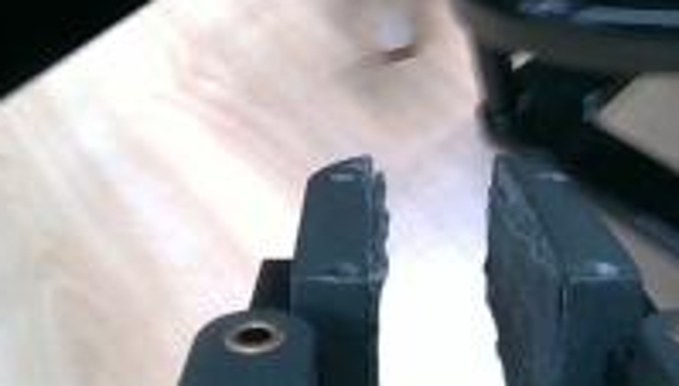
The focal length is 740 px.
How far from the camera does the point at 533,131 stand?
306 mm

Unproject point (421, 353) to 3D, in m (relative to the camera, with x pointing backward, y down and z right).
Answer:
(-0.274, 0.059, 0.031)

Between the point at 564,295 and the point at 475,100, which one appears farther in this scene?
the point at 475,100

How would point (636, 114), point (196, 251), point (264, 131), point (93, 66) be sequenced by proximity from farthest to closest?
point (93, 66) → point (264, 131) → point (196, 251) → point (636, 114)

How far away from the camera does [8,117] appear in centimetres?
45.3

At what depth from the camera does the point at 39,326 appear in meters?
0.343

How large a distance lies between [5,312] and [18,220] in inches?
2.21

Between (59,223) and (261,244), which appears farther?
(59,223)

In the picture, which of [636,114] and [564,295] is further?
[636,114]

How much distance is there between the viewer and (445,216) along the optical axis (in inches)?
12.08

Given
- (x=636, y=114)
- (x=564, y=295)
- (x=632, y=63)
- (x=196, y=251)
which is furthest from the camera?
(x=196, y=251)

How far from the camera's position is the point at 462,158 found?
324 mm

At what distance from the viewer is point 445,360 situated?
269 mm

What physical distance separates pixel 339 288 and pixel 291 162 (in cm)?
27.8

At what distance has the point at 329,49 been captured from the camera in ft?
1.305

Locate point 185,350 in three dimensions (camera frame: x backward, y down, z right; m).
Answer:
(-0.309, 0.065, -0.063)

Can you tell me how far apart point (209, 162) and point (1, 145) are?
0.147 m

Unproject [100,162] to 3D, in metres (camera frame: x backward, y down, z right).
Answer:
(-0.399, -0.016, -0.126)

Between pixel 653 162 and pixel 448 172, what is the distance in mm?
84

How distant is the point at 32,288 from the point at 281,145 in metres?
0.137

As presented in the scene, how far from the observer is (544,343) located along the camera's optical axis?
0.079m

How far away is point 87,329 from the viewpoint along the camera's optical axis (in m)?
0.332

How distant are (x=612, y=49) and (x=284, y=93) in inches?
8.45
